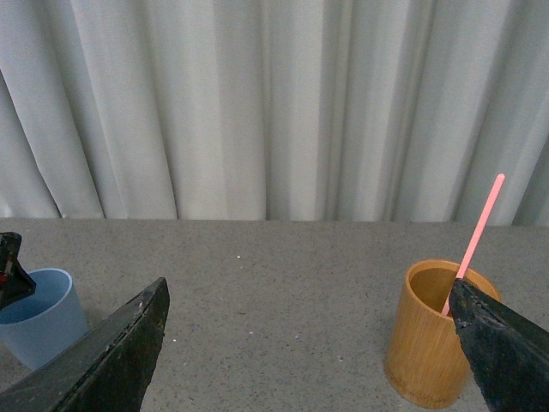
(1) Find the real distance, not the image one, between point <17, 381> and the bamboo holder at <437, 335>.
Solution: roughly 43.5 centimeters
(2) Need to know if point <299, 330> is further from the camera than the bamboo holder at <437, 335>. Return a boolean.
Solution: true
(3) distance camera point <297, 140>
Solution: roughly 58.4 centimeters
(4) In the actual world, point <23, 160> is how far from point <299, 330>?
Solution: roughly 54.5 centimeters
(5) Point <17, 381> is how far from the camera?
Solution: roughly 36.9 centimeters
